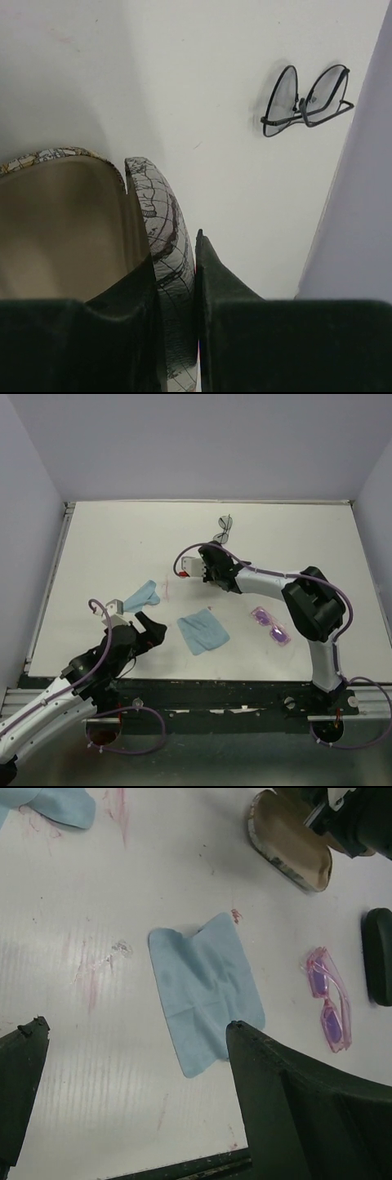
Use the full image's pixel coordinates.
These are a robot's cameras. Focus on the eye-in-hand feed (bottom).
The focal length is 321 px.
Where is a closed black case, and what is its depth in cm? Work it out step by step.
Location: (381, 956)
Edge pixels: (377, 908), (388, 1006)
Size in pixels = √((388 - 377)² + (1006 - 908)²) = 99 px
Real size ≈ 15.8 cm
Depth = focal length · real size / size in pixels = 321 · 15.8 / 99 = 51.2 cm
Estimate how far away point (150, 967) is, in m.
0.26
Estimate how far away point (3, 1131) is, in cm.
10.4
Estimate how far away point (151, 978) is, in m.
0.26
